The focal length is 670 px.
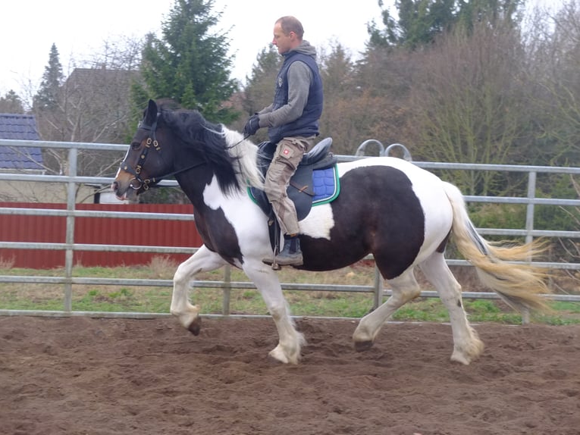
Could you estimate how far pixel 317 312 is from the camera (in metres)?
7.47

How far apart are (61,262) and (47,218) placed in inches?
41.4

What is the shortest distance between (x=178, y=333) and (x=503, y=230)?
348 centimetres

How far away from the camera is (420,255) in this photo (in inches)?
208

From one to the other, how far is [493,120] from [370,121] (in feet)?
15.2

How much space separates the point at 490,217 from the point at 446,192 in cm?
512

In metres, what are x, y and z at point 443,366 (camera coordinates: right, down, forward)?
(1.21, 1.17, 5.31)

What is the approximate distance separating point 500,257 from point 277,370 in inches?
83.4

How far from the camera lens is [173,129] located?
17.8 feet

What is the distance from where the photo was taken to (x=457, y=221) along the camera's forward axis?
5427mm

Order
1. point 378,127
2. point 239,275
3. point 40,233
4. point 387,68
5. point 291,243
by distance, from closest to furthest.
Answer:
point 291,243 → point 239,275 → point 40,233 → point 378,127 → point 387,68

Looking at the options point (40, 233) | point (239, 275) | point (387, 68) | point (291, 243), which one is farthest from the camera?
point (387, 68)

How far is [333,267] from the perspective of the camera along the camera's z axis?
5.41 metres

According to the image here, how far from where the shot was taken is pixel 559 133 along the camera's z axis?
54.0 feet

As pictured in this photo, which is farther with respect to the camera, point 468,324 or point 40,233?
point 40,233

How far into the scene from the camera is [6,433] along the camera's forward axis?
357cm

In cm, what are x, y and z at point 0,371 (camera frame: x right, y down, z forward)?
(-205, 109, 478)

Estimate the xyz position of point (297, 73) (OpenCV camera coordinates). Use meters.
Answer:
(0.06, -1.08, 5.06)

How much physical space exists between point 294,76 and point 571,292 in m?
5.48

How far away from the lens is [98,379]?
4.59m

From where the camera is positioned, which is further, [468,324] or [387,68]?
[387,68]

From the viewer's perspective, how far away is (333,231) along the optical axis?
5195 mm

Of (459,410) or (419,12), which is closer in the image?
(459,410)
